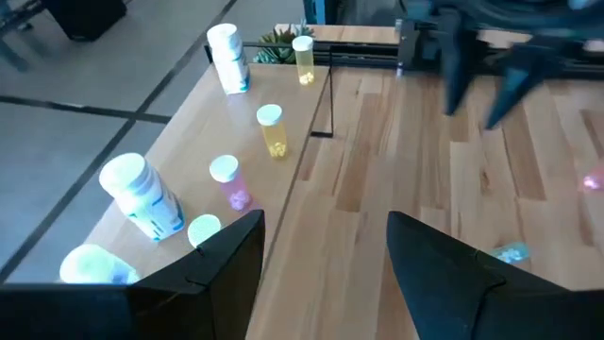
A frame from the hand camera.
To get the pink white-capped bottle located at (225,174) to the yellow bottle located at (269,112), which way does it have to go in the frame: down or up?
up
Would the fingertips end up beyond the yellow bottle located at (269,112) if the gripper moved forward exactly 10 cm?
no
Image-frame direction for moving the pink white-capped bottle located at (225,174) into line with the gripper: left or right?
right
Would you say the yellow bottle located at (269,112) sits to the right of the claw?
no
